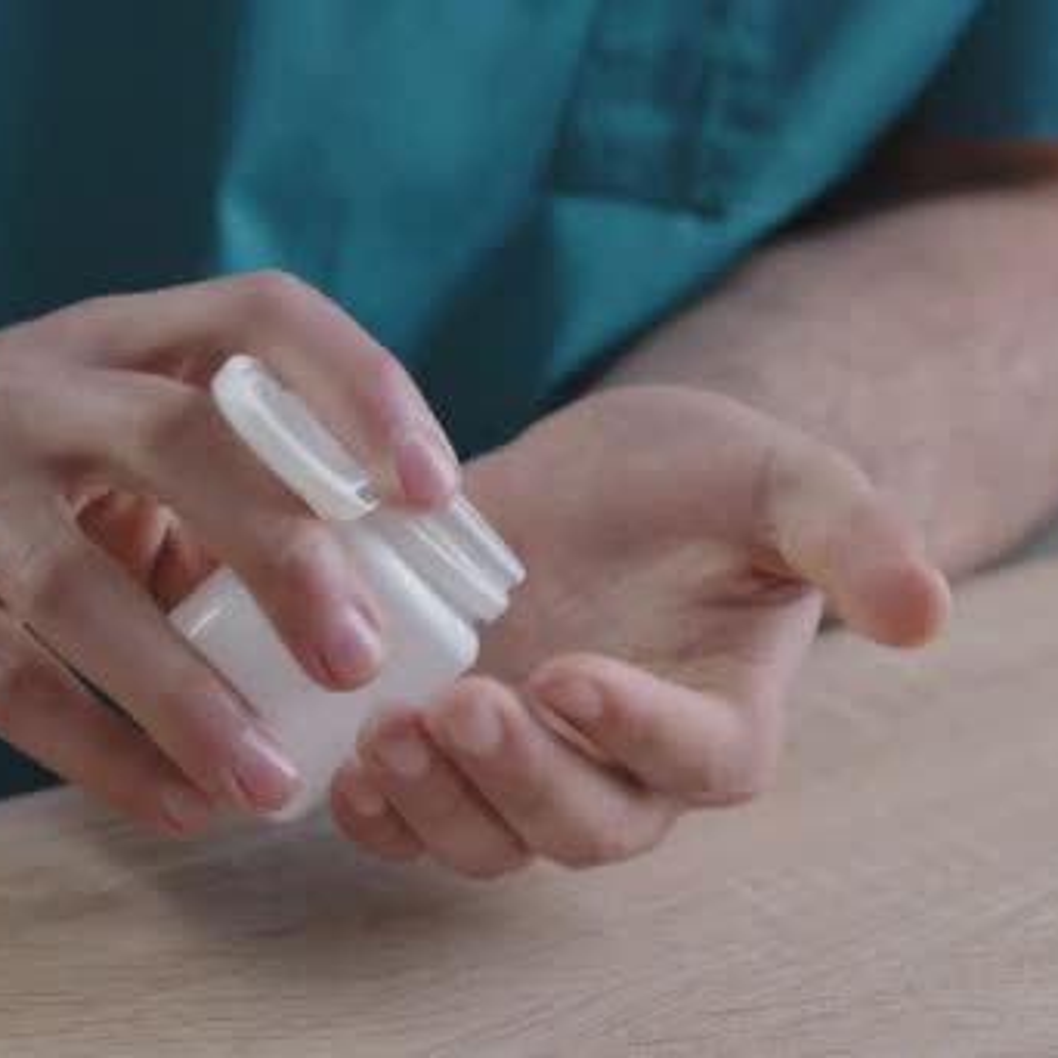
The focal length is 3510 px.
Measured point to point, the white pill bottle near (394, 567) and the pill bottle cap near (354, 496) are 2.3 centimeters apart.
From the lens, the pill bottle cap near (354, 496) is about 68.8 centimeters away.
Between the white pill bottle and the spot at pixel (1019, 508), the greater distance from the camera belongs to the spot at pixel (1019, 508).
Compared with the spot at pixel (255, 781), the spot at pixel (669, 91) is farther from the lens by 28.8 centimeters.
The real-world distance between the spot at pixel (1019, 508) and the spot at pixel (669, 91) is approximately 16.1 centimeters.
In this image, the depth of the spot at pixel (354, 51) is roughly 95.7 centimeters.
